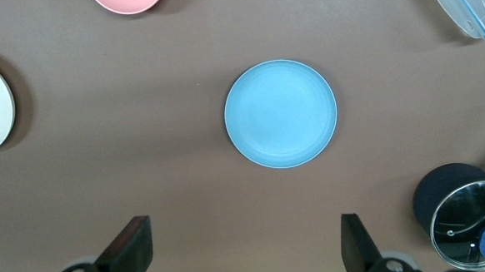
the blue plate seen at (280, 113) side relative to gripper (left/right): Right
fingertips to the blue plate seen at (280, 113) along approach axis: 43.0 cm
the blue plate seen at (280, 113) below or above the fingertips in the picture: Above
